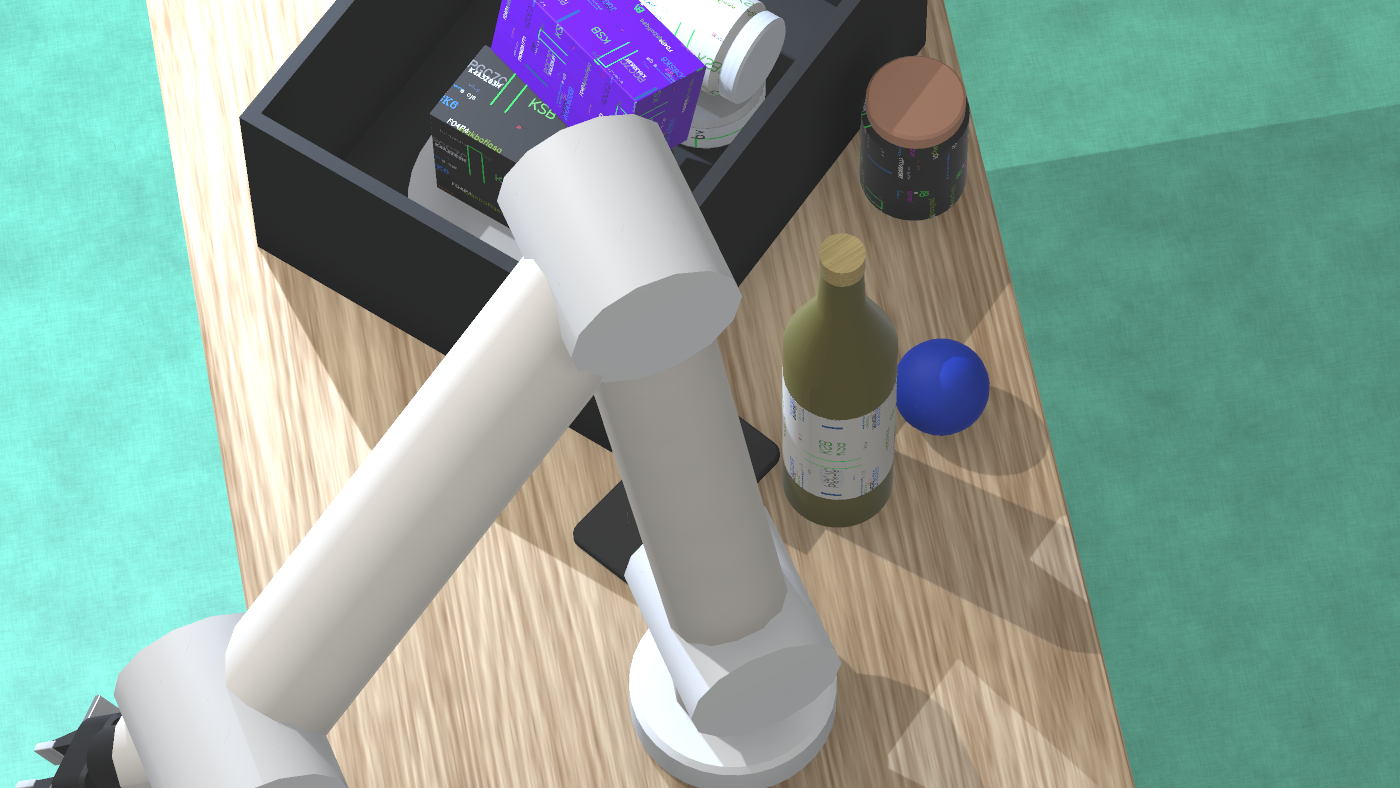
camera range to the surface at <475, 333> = 3.45 m.
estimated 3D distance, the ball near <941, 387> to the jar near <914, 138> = 0.18 m.
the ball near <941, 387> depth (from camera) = 4.07 m.
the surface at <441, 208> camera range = 4.20 m.
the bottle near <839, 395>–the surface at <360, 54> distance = 0.47 m.
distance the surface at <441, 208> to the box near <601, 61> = 0.21 m.
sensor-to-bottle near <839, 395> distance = 3.93 m.
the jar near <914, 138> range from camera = 4.11 m.
